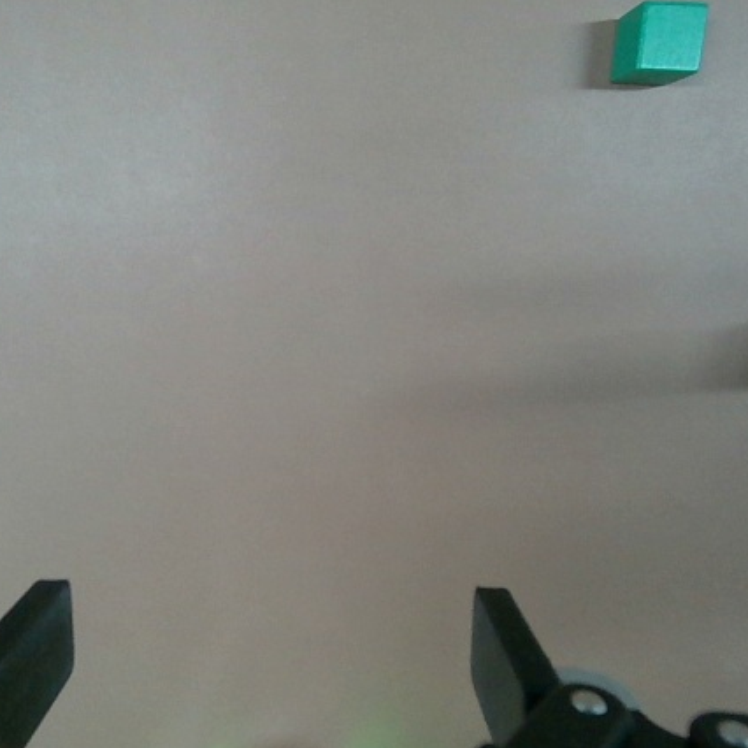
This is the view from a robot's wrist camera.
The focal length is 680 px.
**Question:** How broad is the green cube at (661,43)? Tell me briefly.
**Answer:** About 6.3 cm across.

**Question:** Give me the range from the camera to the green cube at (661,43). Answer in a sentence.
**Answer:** It's 51.4 cm away.

